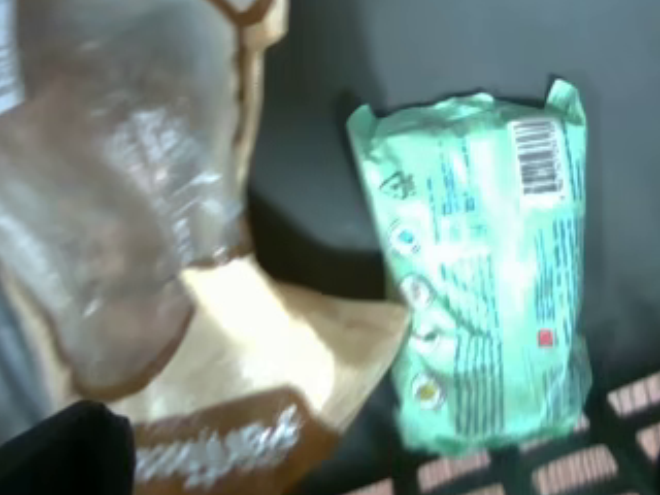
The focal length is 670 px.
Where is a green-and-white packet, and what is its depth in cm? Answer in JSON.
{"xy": [473, 161], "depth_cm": 21.4}
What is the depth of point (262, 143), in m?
0.232
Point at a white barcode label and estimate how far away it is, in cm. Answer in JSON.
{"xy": [537, 133], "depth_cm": 21.6}
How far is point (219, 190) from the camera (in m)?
0.180
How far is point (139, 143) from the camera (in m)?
0.181
